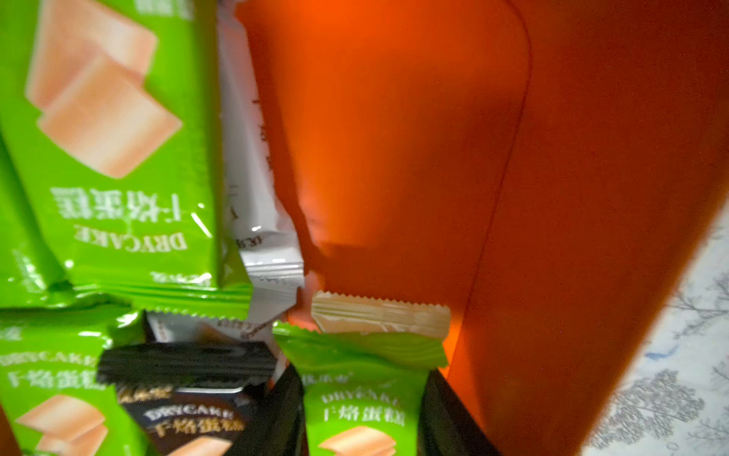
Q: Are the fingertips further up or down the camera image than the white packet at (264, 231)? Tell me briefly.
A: In the camera image, the fingertips appear further down.
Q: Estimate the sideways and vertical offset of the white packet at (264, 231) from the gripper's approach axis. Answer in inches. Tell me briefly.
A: The gripper should go 1.3 inches left and 1.9 inches up.
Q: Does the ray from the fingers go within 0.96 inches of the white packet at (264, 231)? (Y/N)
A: N
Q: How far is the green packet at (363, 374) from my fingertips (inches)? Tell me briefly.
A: 0.9 inches in a straight line.
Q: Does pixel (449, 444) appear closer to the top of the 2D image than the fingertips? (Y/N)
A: N.
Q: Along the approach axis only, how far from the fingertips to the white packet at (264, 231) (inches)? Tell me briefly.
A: Estimated 0.4 inches.
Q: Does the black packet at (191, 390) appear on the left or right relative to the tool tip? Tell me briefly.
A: I'm going with left.
